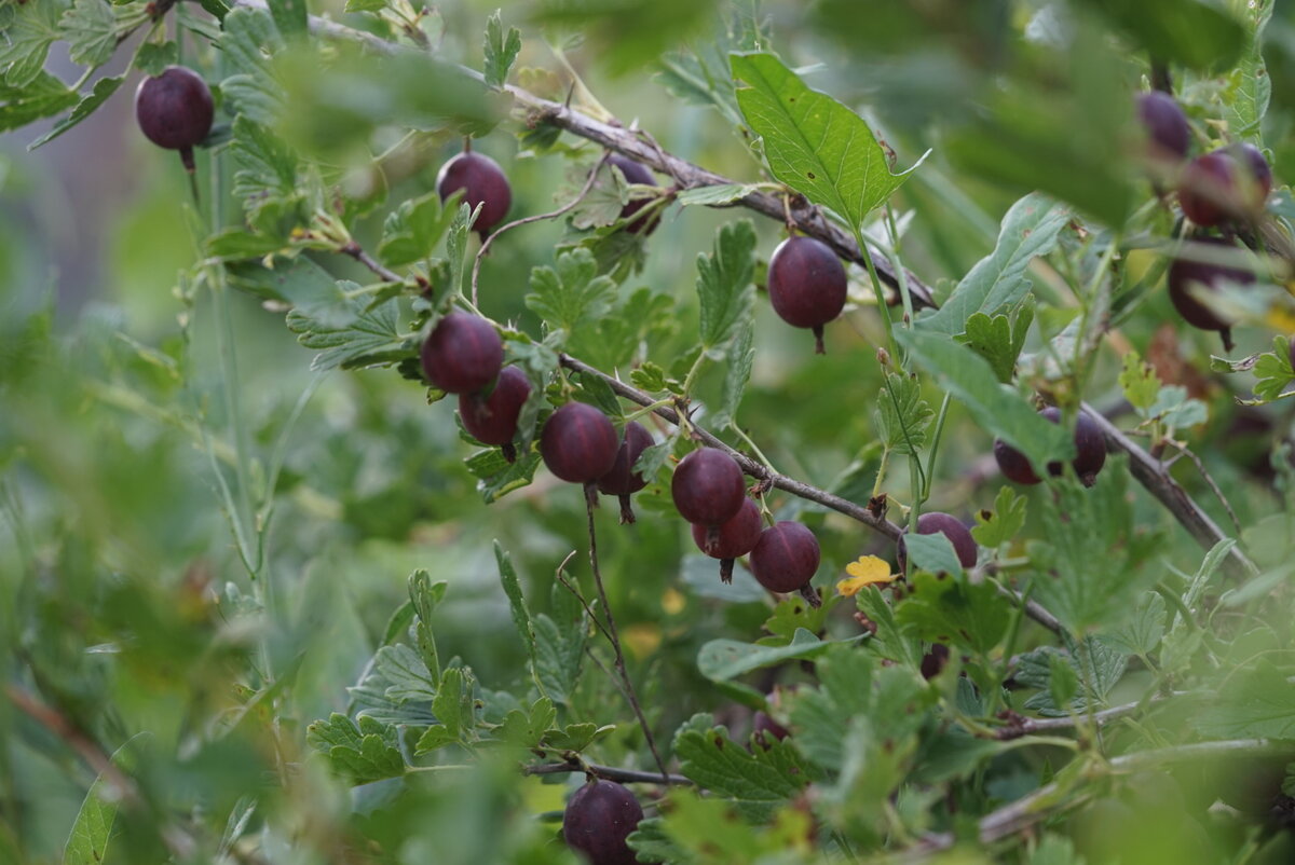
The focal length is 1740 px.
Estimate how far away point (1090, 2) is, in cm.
26.2
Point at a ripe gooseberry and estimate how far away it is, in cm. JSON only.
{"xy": [807, 285], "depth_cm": 36.0}
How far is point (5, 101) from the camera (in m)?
0.375
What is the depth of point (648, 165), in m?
0.383
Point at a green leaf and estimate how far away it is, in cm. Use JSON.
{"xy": [814, 139], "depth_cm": 33.2}
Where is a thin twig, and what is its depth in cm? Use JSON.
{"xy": [615, 643], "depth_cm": 34.7}
